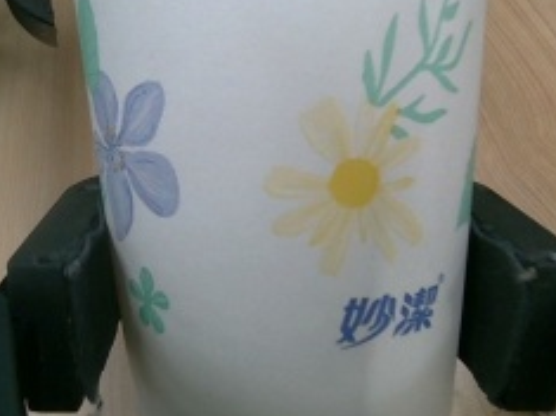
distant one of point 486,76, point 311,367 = point 486,76
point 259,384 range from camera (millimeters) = 70
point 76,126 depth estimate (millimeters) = 280
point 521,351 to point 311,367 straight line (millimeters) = 29
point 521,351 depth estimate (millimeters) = 74
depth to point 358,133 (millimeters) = 60
